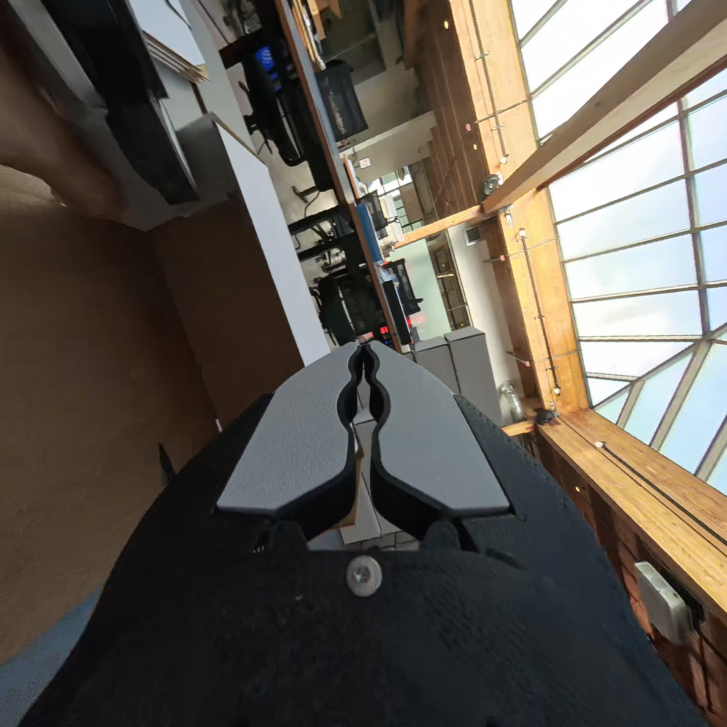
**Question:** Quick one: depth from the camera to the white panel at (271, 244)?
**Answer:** approximately 18.2 cm

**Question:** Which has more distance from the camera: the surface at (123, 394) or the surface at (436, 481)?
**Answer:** the surface at (123, 394)

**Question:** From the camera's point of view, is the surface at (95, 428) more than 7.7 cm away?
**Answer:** yep

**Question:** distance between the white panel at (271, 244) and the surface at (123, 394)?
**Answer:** approximately 12.4 cm

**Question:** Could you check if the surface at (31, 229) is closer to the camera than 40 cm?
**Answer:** yep

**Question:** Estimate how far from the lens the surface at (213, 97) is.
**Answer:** approximately 44.5 cm

